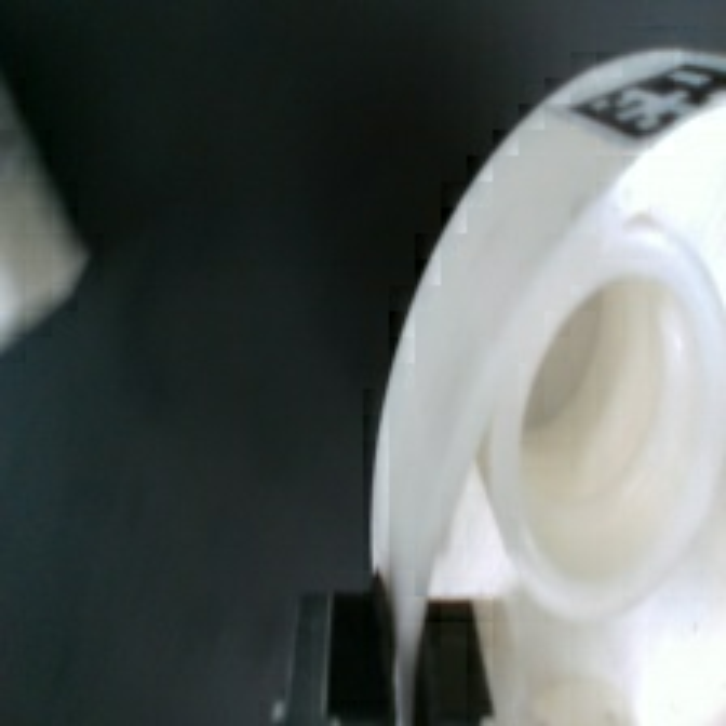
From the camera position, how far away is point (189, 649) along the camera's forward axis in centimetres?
15.7

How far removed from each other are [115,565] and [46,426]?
29 mm

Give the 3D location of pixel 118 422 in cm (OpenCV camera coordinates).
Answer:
(-7.0, 1.0, 14.4)

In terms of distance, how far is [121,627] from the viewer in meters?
0.15

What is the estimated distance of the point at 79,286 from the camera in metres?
0.14

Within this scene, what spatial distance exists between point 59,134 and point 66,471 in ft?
0.17

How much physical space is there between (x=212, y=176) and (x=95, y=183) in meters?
0.03

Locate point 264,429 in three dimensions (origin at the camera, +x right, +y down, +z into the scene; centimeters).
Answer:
(-3.0, 1.2, 14.9)

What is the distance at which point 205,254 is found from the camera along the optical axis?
140 millimetres

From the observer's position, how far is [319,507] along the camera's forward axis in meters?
0.15

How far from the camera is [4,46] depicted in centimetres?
12.6

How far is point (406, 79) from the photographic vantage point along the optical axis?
14.0cm

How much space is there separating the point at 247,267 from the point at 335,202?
0.03m

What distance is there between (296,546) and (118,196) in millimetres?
74

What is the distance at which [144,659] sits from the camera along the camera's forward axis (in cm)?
15.5

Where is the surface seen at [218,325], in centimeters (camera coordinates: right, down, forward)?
(-4.2, -0.5, 14.3)

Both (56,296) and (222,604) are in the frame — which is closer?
(56,296)

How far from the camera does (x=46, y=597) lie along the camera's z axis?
148 millimetres

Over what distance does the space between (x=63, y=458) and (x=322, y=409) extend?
0.237 ft

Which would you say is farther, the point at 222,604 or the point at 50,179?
the point at 222,604
